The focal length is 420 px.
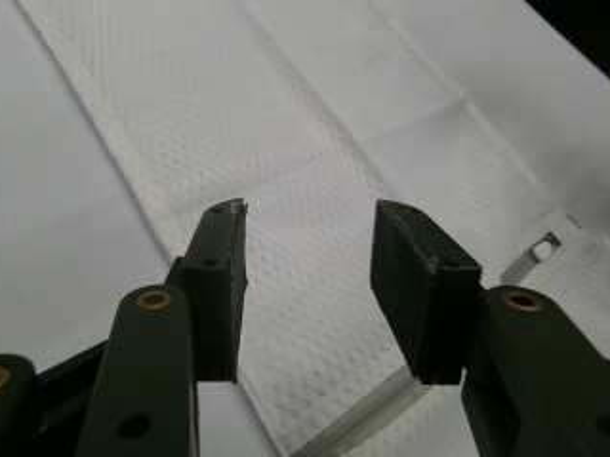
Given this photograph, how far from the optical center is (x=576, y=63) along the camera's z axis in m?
0.488

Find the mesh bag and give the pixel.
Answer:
[323,122]

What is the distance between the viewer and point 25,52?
0.199 m

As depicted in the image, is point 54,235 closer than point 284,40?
Yes

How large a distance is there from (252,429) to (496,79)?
0.380 m

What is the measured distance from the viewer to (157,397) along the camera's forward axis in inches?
2.02

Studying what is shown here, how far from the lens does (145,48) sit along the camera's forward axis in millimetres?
235

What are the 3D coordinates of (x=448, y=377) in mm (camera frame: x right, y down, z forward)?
(28, 29, 84)

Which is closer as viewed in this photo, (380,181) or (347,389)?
(347,389)

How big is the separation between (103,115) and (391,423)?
0.669 feet

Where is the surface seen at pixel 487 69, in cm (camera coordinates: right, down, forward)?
(16.9, -14.9, 40.2)

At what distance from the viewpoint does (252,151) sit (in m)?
0.232

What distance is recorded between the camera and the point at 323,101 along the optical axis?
0.918 feet

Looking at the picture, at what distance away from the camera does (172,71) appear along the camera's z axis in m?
0.235

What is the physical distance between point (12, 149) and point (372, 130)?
21.3 cm

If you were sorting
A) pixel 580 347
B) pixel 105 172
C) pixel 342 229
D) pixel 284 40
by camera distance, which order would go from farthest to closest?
pixel 284 40 > pixel 342 229 > pixel 105 172 > pixel 580 347

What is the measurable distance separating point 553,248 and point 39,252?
1.075 ft

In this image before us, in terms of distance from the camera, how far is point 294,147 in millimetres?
248
